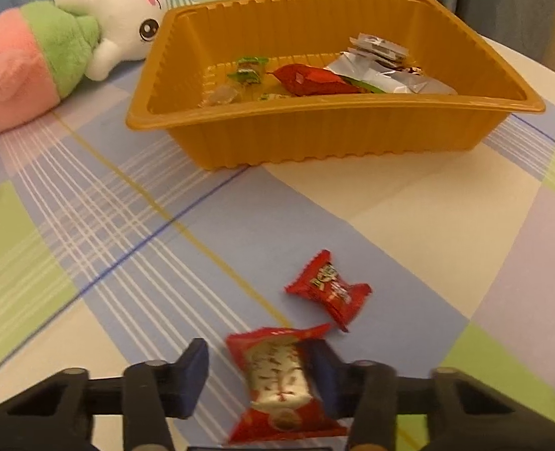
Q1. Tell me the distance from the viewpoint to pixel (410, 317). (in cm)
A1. ~18.7 centimeters

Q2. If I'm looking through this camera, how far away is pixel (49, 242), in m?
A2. ~0.236 meters

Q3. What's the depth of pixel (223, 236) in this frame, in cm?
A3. ~22.9 centimeters

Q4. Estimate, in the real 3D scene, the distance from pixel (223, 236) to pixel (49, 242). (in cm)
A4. ~13.1 centimeters

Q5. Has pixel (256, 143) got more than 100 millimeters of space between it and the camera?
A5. yes

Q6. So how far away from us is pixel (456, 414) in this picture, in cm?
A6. ~6.7 centimeters

